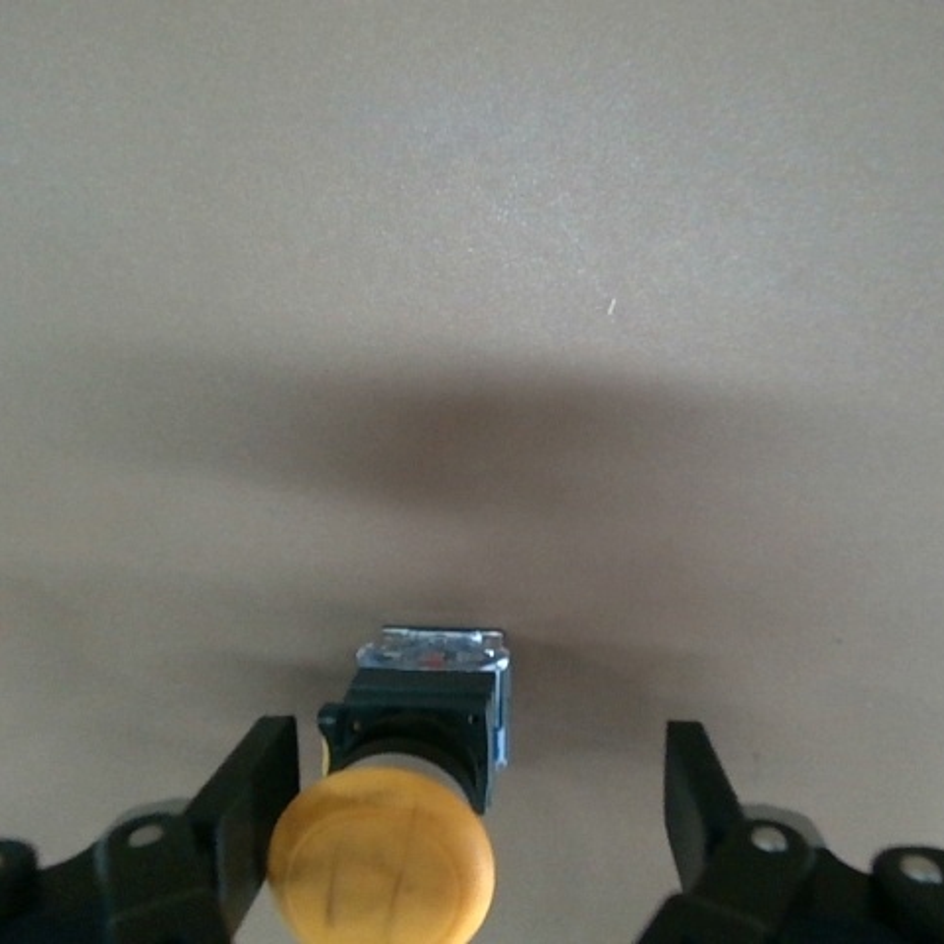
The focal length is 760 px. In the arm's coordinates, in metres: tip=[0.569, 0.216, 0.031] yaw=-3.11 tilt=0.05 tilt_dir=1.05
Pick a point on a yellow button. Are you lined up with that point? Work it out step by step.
Yellow button: at (382, 860)
Where the gripper would land: (487, 752)
Gap right in the picture ~ -0.013 m
Gap up in the picture ~ 0.005 m (as if seen from straight overhead; perspective puts the point's pixel below the landing spot)
Picture right, in the arm's axes = (cos(yaw), sin(yaw)) = (cos(-3.11), sin(-3.11)) = (-1.000, -0.032)
Picture up, in the arm's axes = (-sin(yaw), cos(yaw)) = (0.032, -1.000)
Move = gap right * picture right + gap up * picture up = -0.013 * (-1.000, -0.032) + 0.005 * (0.032, -1.000) = (0.013, -0.005) m
New position = tip + move = (0.569, 0.216) + (0.013, -0.005) = (0.582, 0.211) m
Length of the move = sqrt(0.013**2 + (-0.005)**2) = 0.014 m
Lined up (within 0.02 m)? 0.014 < 0.02, so yes
